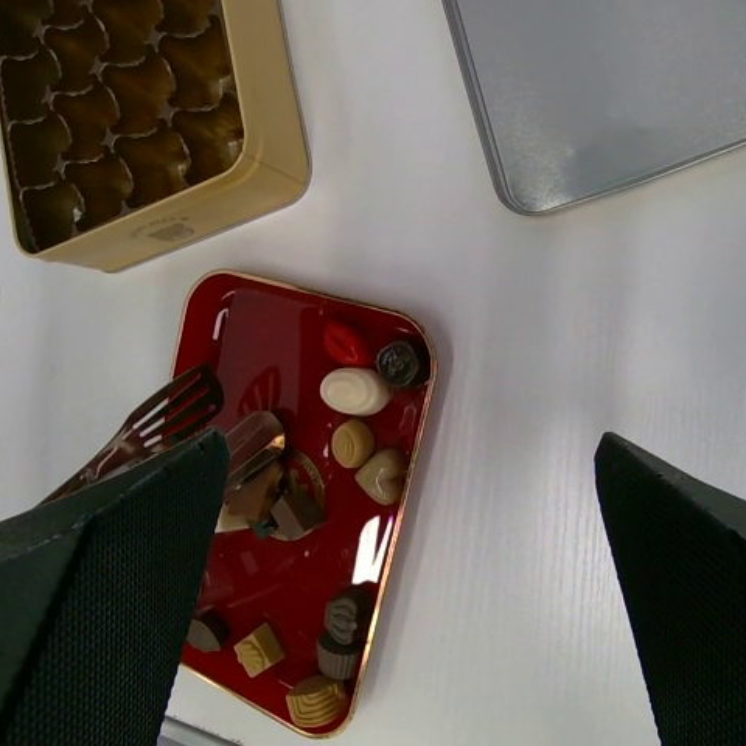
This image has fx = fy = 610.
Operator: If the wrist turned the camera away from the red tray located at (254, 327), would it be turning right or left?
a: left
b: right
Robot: b
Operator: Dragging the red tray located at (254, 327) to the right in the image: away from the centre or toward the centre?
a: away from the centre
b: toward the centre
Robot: b
